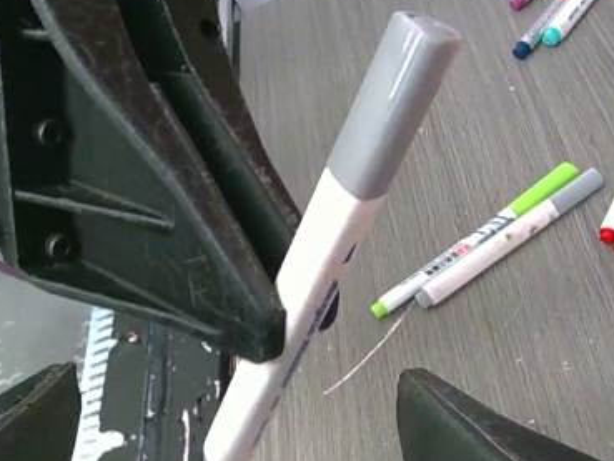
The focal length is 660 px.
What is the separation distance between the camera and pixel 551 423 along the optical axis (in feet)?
1.05

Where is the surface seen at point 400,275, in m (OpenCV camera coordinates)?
(0.057, 0.029, 0.414)

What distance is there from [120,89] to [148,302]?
0.161 feet

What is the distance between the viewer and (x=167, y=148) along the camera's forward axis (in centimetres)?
14.2

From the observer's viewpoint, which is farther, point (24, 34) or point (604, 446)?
point (604, 446)

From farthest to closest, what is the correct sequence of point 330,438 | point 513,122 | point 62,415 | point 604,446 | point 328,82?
point 328,82, point 513,122, point 330,438, point 604,446, point 62,415

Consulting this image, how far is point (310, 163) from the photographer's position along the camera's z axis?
20.33 inches

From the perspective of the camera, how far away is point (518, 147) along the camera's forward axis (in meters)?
0.43

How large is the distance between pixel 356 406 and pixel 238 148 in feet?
0.83

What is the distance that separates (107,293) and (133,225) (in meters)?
0.02

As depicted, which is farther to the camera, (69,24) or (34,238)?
(34,238)

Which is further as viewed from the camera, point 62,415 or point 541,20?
point 541,20

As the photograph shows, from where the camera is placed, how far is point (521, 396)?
0.34 meters

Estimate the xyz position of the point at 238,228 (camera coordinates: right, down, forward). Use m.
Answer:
(-0.015, 0.000, 0.141)

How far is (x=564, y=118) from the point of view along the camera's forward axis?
43.0cm

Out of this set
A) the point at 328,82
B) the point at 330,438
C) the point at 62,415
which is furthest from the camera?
the point at 328,82

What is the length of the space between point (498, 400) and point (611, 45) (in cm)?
25.0

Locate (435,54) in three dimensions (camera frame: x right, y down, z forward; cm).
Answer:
(2.0, -2.7, 10.7)

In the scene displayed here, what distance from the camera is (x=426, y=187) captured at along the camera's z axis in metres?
0.45

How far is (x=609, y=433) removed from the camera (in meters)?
0.31

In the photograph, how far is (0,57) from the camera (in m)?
0.15

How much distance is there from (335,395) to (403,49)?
0.30m

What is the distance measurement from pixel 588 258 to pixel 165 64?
0.28 meters
